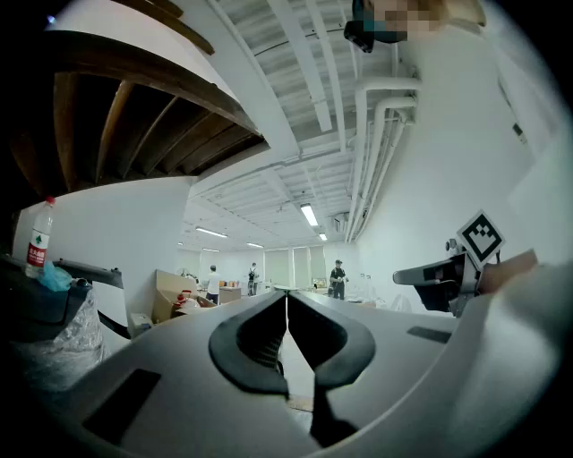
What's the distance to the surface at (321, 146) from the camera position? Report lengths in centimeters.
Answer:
Approximately 127 cm.
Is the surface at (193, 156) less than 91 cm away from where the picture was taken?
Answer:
No.
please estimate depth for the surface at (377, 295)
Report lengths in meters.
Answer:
Maybe 2.56 m.
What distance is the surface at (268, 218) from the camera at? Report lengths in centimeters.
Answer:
I'd estimate 375 cm.
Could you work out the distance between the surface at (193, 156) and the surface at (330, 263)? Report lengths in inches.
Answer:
Just about 208 in.
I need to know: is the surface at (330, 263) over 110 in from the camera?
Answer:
Yes.
